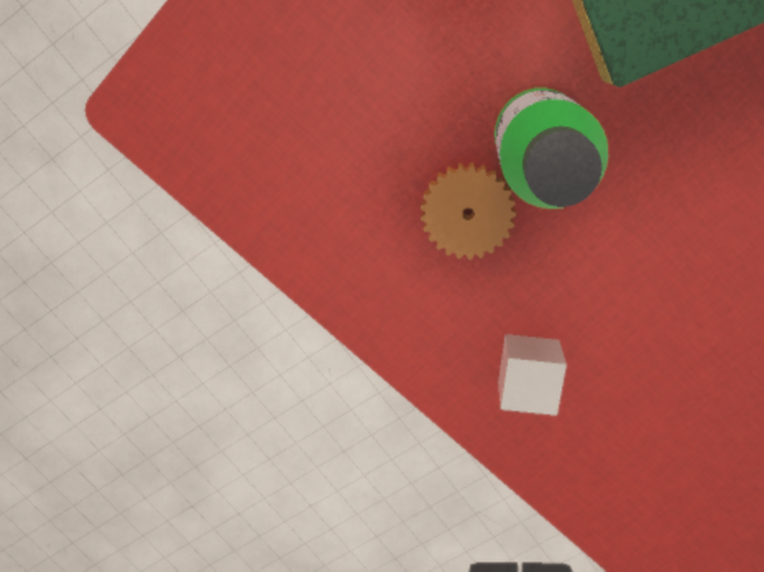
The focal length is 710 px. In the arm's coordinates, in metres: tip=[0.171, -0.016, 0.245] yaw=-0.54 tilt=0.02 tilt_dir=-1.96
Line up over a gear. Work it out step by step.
Gear: at (462, 196)
Spot straight below the gripper: (483, 212)
Gap right in the picture ≈ -0.011 m
Gap up in the picture ≈ 0.009 m
Picture right, in the arm's axes = (cos(yaw), sin(yaw)) = (cos(-0.54), sin(-0.54)) = (0.858, -0.514)
Picture up, in the arm's axes = (-sin(yaw), cos(yaw)) = (0.514, 0.858)
Move = gap right · picture right + gap up · picture up = -0.011 · (0.858, -0.514) + 0.009 · (0.514, 0.858) = (-0.005, 0.013) m
Goal = tip + move = (0.171, -0.016) + (-0.005, 0.013) = (0.166, -0.003) m
Distance to move = √((-0.005)² + 0.013²) = 0.014 m
Lined up before the move (within 0.02 m)? 0.014 < 0.02, so yes
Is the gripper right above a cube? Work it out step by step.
Cube: at (531, 375)
Spot straight below the gripper: (483, 212)
Gap right in the picture ≈ 0.027 m
Gap up in the picture ≈ -0.083 m
Picture right, in the arm's axes = (cos(yaw), sin(yaw)) = (cos(-0.54), sin(-0.54)) = (0.858, -0.514)
Picture up, in the arm's axes = (-sin(yaw), cos(yaw)) = (0.514, 0.858)
Move = gap right · picture right + gap up · picture up = 0.027 · (0.858, -0.514) + (-0.083) · (0.514, 0.858) = (-0.019, -0.085) m
Goal = tip + move = (0.171, -0.016) + (-0.019, -0.085) = (0.152, -0.101) m
Distance to move = √((-0.019)² + (-0.085)²) = 0.087 m
Lined up (within 0.02 m)? 0.087 ≥ 0.02, so no
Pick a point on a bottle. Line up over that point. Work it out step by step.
Bottle: at (549, 148)
Spot straight below the gripper: (483, 212)
Gap right in the picture ≈ 0.023 m
Gap up in the picture ≈ 0.047 m
Picture right, in the arm's axes = (cos(yaw), sin(yaw)) = (cos(-0.54), sin(-0.54)) = (0.858, -0.514)
Picture up, in the arm's axes = (-sin(yaw), cos(yaw)) = (0.514, 0.858)
Move = gap right · picture right + gap up · picture up = 0.023 · (0.858, -0.514) + 0.047 · (0.514, 0.858) = (0.044, 0.029) m
Goal = tip + move = (0.171, -0.016) + (0.044, 0.029) = (0.215, 0.013) m
Distance to move = √(0.044² + 0.029²) = 0.053 m
Lined up before the move (within 0.02 m)? 0.053 ≥ 0.02, so no
